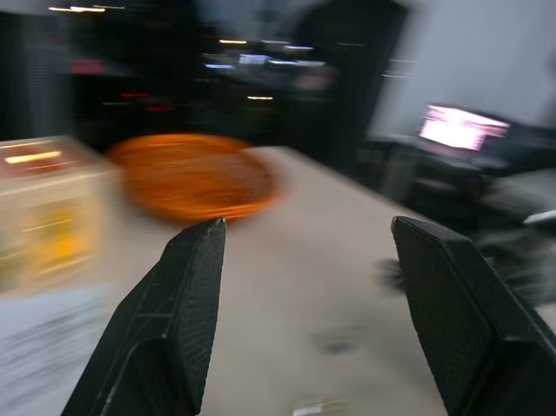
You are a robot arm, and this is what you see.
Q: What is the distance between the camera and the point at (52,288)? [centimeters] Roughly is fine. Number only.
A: 39
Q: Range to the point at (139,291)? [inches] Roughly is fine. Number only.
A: 3
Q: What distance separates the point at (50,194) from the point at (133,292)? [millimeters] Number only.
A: 350
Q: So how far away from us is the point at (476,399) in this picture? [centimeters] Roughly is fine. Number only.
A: 6
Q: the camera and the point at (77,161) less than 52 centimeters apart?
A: yes
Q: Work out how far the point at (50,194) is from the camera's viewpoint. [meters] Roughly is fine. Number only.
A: 0.35
